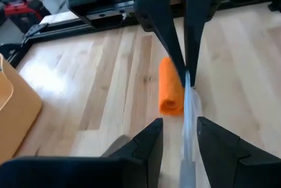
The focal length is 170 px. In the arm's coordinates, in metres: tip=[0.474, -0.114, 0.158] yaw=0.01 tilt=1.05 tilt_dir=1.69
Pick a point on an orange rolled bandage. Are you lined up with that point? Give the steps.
Orange rolled bandage: pixel (171, 86)
Where the gripper would land, going straight down: (192, 182)
Gap right in the picture ≈ -0.017 m
Gap up in the picture ≈ 0.134 m
Picture right, in the arm's axes = (cos(yaw), sin(yaw)) = (cos(0.01), sin(0.01)) = (1.000, 0.010)
Picture up, in the arm's axes = (-sin(yaw), cos(yaw)) = (-0.010, 1.000)
Move = gap right × picture right + gap up × picture up = -0.017 × (1.000, 0.010) + 0.134 × (-0.010, 1.000) = (-0.018, 0.134) m
Goal = tip + move = (0.474, -0.114) + (-0.018, 0.134) = (0.456, 0.020) m
Length of the move = √((-0.018)² + 0.134²) = 0.135 m
Lined up (within 0.02 m)? 0.135 ≥ 0.02, so no
